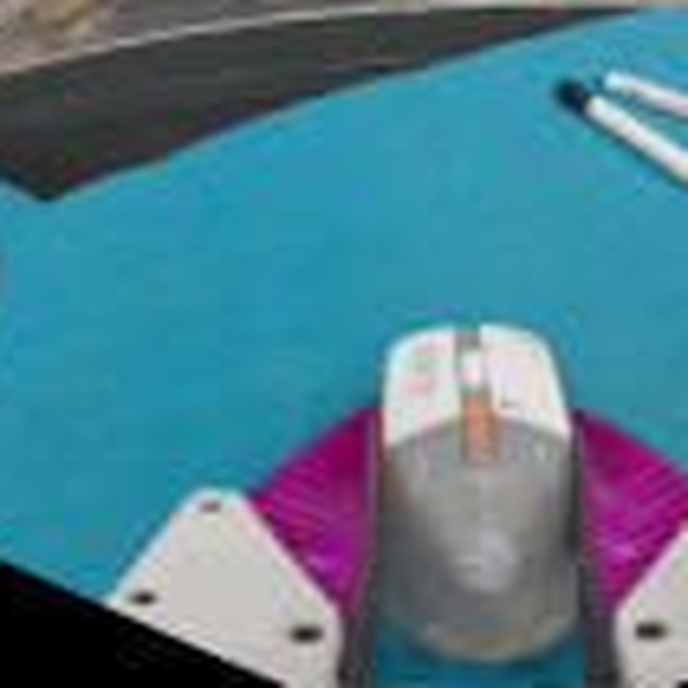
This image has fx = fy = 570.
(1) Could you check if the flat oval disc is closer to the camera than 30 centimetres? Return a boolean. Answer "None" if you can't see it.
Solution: None
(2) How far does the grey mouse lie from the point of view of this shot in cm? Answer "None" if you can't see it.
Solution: 11.6 centimetres
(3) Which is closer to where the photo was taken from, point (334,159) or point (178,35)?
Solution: point (334,159)
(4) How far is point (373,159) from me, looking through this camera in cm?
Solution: 32.9 centimetres
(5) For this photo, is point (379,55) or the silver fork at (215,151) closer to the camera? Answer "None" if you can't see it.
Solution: None
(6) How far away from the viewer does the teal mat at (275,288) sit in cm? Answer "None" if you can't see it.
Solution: 26.7 centimetres
